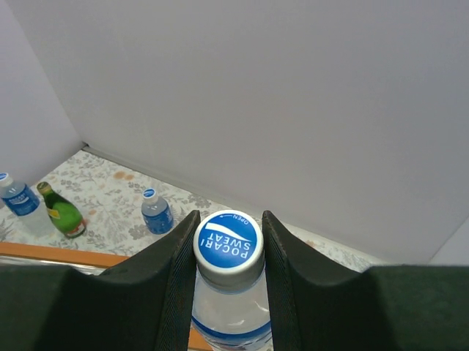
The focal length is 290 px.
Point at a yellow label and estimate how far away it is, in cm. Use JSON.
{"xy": [53, 212], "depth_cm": 71.9}
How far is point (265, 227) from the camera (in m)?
0.125
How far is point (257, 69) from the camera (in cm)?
56.3
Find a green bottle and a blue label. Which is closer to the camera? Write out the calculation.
Green bottle: pixel (66, 217), depth ≈ 74.0 cm
Blue label: pixel (227, 237), depth ≈ 11.9 cm
Compare the depths: 11.9 < 74.0
Closer to the camera: blue label
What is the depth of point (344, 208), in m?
0.681
